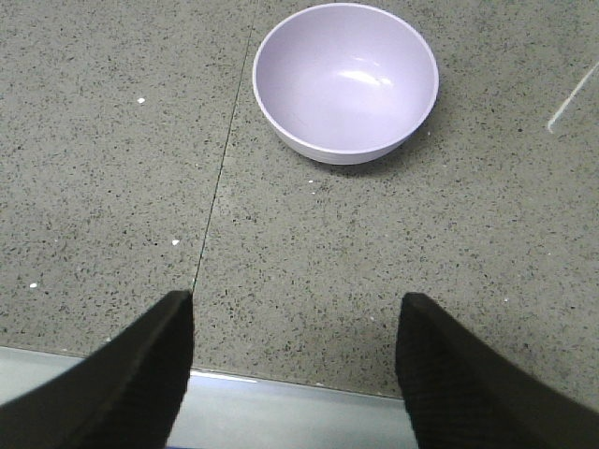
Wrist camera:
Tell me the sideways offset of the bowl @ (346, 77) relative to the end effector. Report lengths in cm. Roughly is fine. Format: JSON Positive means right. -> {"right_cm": 4}
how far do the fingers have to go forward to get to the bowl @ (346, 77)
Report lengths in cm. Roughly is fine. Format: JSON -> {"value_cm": 29}
